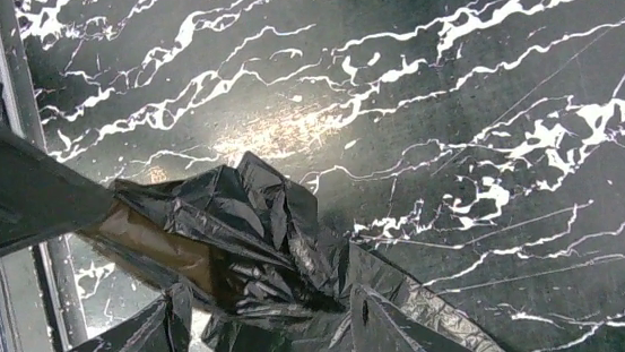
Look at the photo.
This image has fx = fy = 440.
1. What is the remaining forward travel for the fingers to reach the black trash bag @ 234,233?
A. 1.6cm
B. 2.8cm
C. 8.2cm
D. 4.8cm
D
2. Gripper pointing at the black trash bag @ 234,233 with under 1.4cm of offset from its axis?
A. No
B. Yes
A
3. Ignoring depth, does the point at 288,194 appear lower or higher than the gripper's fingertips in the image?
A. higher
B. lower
A
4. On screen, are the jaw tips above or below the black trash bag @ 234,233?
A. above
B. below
B
